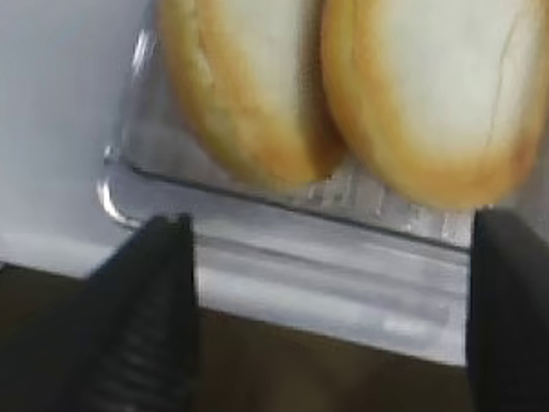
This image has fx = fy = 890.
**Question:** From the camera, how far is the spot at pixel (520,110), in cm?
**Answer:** Close to 26.5cm.

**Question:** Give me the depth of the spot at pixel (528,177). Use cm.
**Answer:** Maybe 27.4cm.

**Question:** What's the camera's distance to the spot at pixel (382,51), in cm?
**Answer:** The spot at pixel (382,51) sits about 23.0cm away.

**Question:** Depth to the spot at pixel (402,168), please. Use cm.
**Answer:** That's 23.8cm.

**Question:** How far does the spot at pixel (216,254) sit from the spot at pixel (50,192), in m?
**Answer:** 0.052m or so.

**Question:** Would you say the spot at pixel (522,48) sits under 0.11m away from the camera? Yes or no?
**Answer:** No

